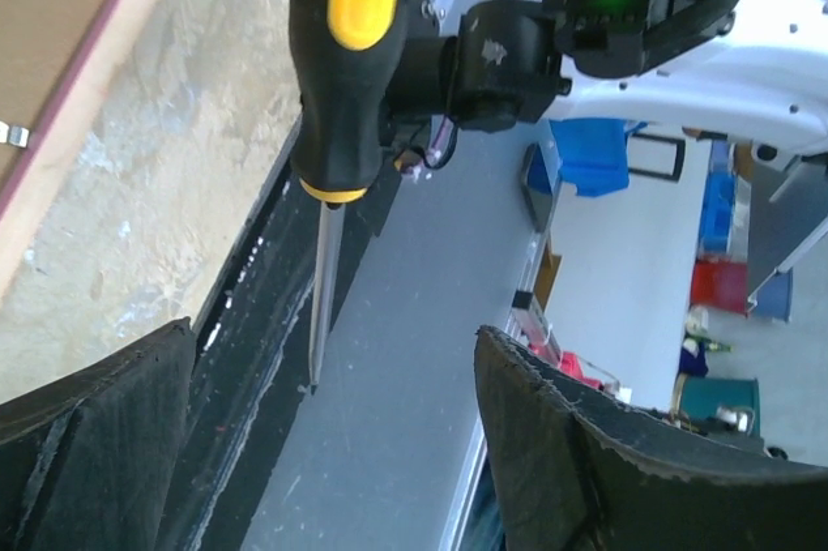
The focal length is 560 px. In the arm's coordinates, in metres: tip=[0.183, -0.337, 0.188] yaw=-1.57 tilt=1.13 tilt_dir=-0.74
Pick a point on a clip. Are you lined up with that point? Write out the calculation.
Clip: pixel (1, 131)
Spot straight below the gripper: (20, 269)
Gap right in the image ≈ -0.009 m
Gap up in the image ≈ 0.059 m
Image right, in the arm's axes = (cos(yaw), sin(yaw)) = (cos(-1.57), sin(-1.57)) = (0.001, -1.000)
Image up, in the arm's axes = (-sin(yaw), cos(yaw)) = (1.000, 0.001)
Move = gap right · image right + gap up · image up = -0.009 · (0.001, -1.000) + 0.059 · (1.000, 0.001) = (0.059, 0.009) m
Goal = tip + move = (0.183, -0.337) + (0.059, 0.009) = (0.242, -0.328) m
Distance to move = √(0.059² + 0.009²) = 0.060 m
Lined up (within 0.02 m)? 0.060 ≥ 0.02, so no
